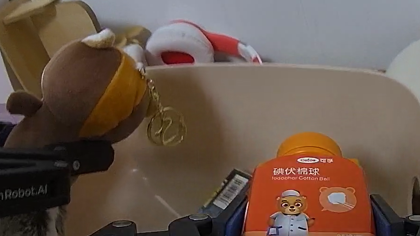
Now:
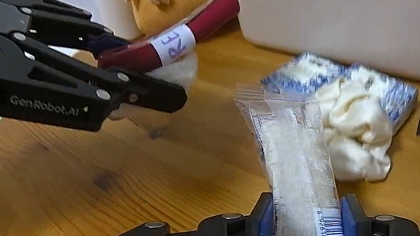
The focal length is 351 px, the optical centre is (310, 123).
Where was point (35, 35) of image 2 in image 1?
moved
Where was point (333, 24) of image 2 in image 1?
out of view
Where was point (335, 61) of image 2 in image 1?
out of view
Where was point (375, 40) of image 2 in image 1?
out of view
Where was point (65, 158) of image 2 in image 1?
out of view
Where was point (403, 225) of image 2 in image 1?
on the gripper
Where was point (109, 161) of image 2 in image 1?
out of view
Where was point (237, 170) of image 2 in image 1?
out of view
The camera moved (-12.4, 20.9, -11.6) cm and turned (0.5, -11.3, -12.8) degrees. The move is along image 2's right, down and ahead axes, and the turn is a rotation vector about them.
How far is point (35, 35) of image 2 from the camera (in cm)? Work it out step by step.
Match in image 1: it moved, so can't triangulate
Depth by eye ≈ 16.1 cm
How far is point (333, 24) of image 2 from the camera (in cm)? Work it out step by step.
Match in image 1: out of view, so can't triangulate
Depth by eye ≈ 29.5 cm
